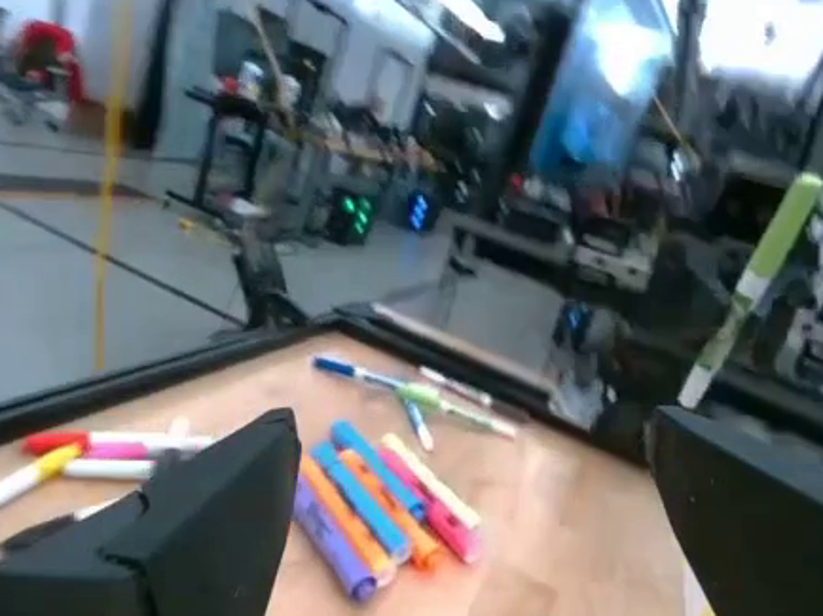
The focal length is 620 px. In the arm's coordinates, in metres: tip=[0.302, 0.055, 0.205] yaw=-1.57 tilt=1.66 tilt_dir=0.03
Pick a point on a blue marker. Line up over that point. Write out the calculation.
Blue marker: at (346, 438)
Where the gripper would land: below the image
Offset right in the image: about -0.008 m
Offset up in the image: about 0.367 m
Image right, in the arm's axes = (cos(yaw), sin(yaw)) = (cos(-1.57), sin(-1.57)) = (0.001, -1.000)
Image up, in the arm's axes = (-sin(yaw), cos(yaw)) = (1.000, 0.001)
Move = offset right * image right + offset up * image up = -0.008 * (0.001, -1.000) + 0.367 * (1.000, 0.001) = (0.367, 0.008) m
New position = tip + move = (0.302, 0.055) + (0.367, 0.008) = (0.669, 0.063) m
Length of the move = sqrt(0.367^2 + 0.008^2) = 0.367 m
Lined up to begin with (within 0.02 m)? 0.367 >= 0.02, so no
